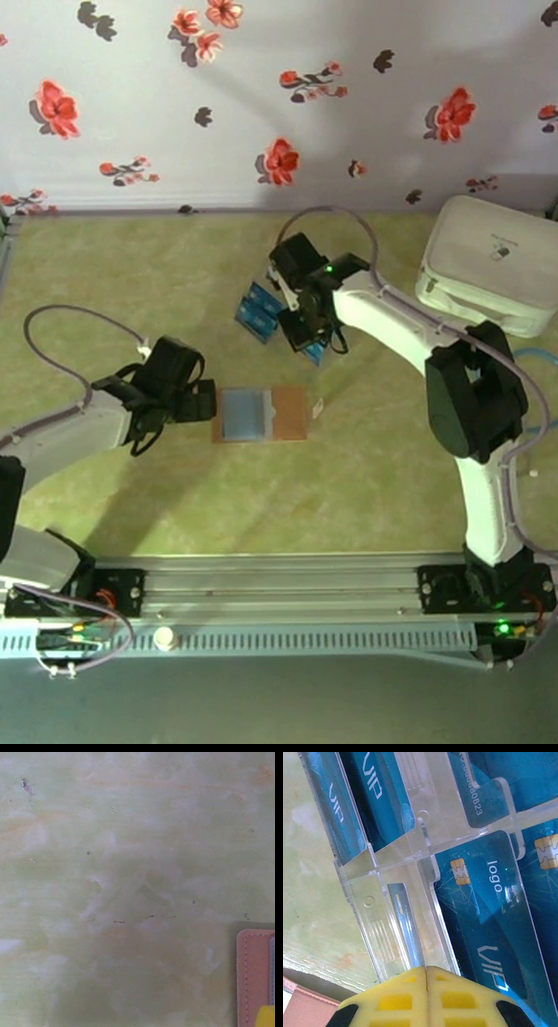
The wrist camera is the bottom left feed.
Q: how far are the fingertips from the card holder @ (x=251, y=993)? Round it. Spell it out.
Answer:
Three inches.
